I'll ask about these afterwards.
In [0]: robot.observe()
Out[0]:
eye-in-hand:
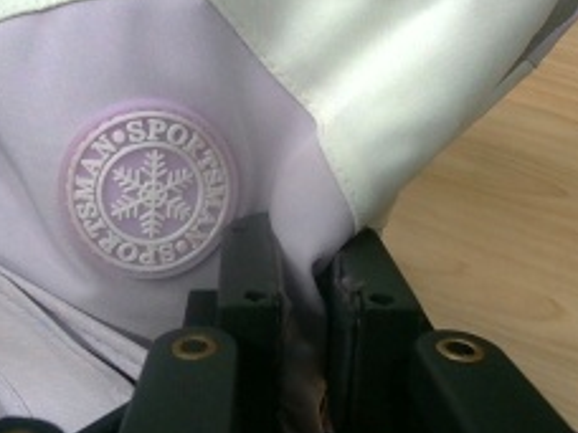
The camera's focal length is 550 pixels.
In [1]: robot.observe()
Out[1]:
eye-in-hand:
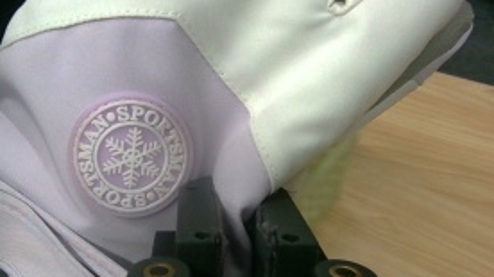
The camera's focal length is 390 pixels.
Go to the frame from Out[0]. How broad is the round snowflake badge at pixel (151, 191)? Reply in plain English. Something like 2.7 cm.
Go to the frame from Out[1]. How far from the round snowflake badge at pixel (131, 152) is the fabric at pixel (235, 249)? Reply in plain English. I'd say 3.4 cm.
